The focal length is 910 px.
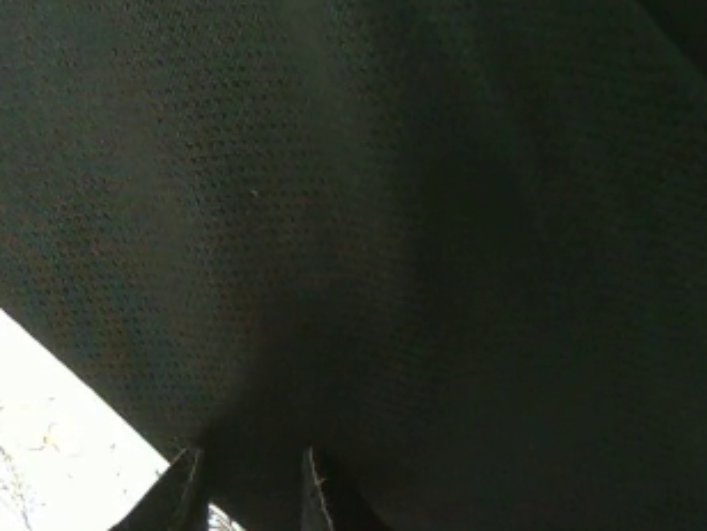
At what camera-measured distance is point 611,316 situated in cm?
11.6

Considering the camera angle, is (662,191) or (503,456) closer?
(662,191)

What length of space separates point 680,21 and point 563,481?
0.208 feet

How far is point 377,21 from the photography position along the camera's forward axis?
0.109 m

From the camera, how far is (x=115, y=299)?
145mm

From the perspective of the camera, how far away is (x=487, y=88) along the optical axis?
4.32 inches

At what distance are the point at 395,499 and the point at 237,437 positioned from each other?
29 millimetres

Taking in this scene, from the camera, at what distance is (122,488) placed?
17.2 centimetres

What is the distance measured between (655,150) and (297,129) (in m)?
0.044

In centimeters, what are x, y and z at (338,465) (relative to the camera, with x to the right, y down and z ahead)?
(-0.3, 3.2, 14.4)

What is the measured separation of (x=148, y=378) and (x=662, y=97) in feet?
0.299

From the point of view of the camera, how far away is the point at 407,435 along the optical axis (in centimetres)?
13.8

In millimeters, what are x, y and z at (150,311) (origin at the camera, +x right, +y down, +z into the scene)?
(-33, 7, 143)

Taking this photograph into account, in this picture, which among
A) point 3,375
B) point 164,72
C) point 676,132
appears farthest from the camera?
point 3,375

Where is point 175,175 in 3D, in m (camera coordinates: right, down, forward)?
(-0.026, -0.013, 0.130)

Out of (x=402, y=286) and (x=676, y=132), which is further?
(x=402, y=286)

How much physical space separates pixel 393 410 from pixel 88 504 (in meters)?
0.079

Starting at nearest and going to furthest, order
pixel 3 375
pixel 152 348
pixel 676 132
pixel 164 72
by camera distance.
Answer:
pixel 676 132 < pixel 164 72 < pixel 152 348 < pixel 3 375

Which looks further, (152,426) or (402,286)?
(152,426)

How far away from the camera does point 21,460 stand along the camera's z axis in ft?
0.589

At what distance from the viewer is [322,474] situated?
0.129 m

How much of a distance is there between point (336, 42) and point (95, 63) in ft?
0.119

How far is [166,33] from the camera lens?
0.395ft
